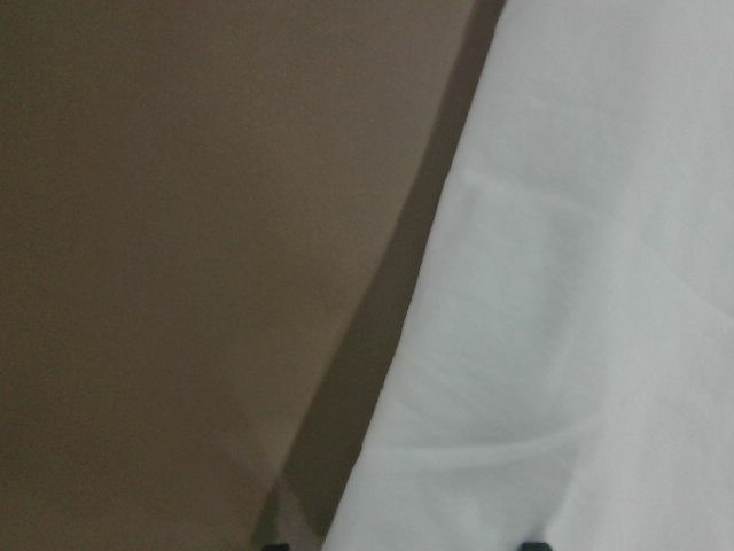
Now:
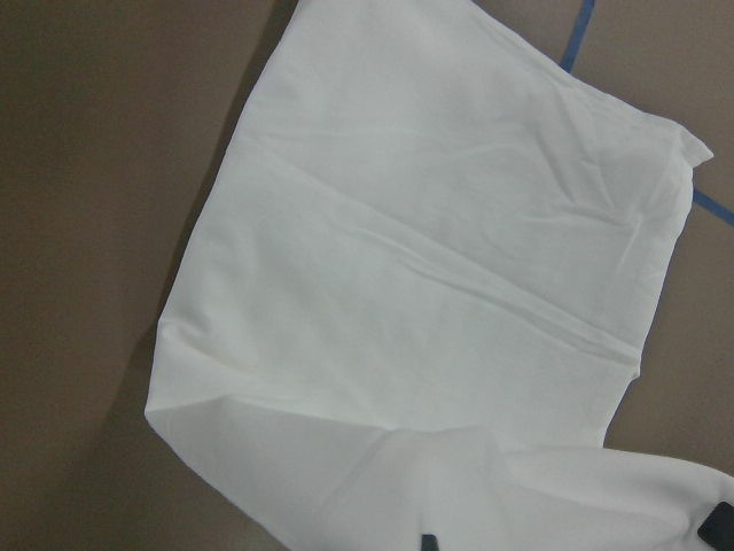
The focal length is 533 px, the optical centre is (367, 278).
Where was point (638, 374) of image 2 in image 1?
out of view
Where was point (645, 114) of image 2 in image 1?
out of view
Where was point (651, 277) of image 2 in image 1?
out of view
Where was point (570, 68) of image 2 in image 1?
out of view
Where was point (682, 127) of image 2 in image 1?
out of view
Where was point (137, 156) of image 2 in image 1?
out of view
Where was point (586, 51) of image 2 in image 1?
out of view
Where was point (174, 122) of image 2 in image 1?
out of view
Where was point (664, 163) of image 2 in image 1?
out of view
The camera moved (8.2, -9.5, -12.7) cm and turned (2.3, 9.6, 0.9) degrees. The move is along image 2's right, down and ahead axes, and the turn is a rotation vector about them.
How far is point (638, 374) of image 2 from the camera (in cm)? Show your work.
Match in image 1: out of view, so can't triangulate
Depth by eye ~ 39.4 cm
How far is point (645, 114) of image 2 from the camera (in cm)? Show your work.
Match in image 1: out of view, so can't triangulate
Depth by eye ~ 39.0 cm
